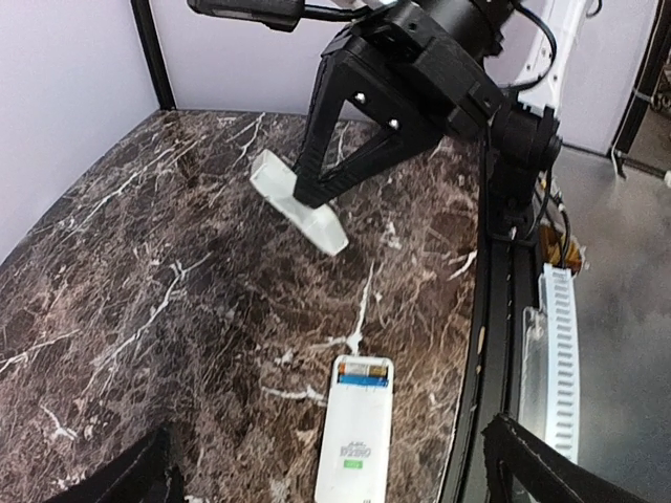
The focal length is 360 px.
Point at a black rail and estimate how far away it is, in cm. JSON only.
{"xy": [493, 314], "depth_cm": 34.9}
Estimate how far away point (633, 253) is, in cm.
38.5
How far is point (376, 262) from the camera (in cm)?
40.6
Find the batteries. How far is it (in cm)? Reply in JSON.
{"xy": [367, 369], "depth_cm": 30.8}
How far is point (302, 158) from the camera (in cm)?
17.3
